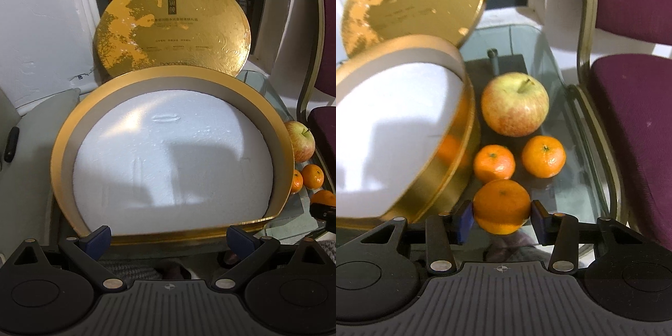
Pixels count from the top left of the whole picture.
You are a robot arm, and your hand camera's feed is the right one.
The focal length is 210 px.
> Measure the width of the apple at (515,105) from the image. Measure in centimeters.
about 7.9 cm
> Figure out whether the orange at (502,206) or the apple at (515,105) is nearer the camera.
the orange
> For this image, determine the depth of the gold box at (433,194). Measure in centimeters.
about 18.6 cm
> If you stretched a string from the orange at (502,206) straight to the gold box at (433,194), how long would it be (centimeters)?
about 8.3 cm
